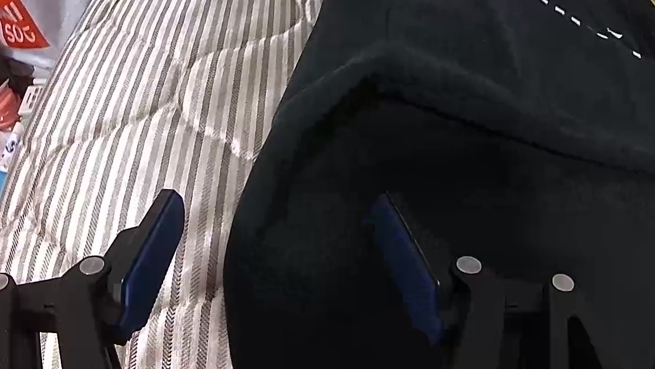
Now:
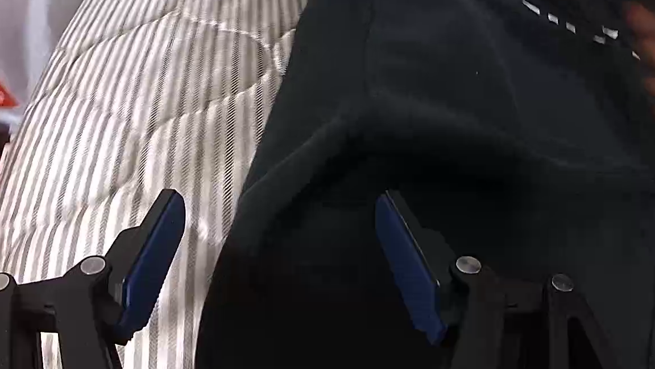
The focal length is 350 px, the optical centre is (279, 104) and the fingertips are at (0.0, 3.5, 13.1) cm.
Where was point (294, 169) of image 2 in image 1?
[317, 102]
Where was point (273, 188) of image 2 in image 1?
[298, 118]
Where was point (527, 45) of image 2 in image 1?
[536, 26]
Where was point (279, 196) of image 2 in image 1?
[303, 124]
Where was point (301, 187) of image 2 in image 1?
[323, 116]
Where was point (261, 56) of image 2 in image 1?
[294, 8]
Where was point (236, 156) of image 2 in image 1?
[269, 86]
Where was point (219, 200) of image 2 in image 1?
[253, 122]
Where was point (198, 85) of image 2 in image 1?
[237, 27]
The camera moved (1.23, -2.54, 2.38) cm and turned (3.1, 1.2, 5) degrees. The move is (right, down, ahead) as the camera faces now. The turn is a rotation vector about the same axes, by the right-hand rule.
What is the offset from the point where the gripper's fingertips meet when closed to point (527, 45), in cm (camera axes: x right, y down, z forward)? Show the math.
Match in image 1: (536, 26)
Lens distortion: too large to triangulate
Depth by eye ≈ 21.5 cm
Right of the camera ≈ 18.9 cm
Down from the camera ≈ -4.5 cm
From the fingertips = (right, down, depth) - fingertips = (18.9, -4.5, 21.5) - (0.0, 3.5, 13.1) = (18.9, -8.0, 8.4) cm
Between the fingers? no
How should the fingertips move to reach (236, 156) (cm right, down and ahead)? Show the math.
Match in image 1: (269, 86)
Lens distortion: small
Without the rotation = (269, 86) rotated by (-3.1, -1.2, -5) degrees = (261, 106)
Parallax in y = 106 - 156 = -50 px
Pixels from centre = 106 - 104 = 2 px
Depth = (focal length * move down - pixels from centre * move ahead) / parallax = (350 * (-2.54) - 2 * 2.38) / (-50) = (-889 - 4.76) / (-50) = -893.76 / (-50) = 17.9 cm
Right of the camera = (x - centre x) * depth / focal length = (236 - 279) * 17.9 / 350 = -2.2 cm
Down from the camera = (y - centre y) * depth / focal length = (156 - 104) * 17.9 / 350 = 2.7 cm
From the fingertips = (right, down, depth) - fingertips = (-2.2, 2.7, 17.9) - (0.0, 3.5, 13.1) = (-2.2, -0.8, 4.8) cm
Between the fingers? no
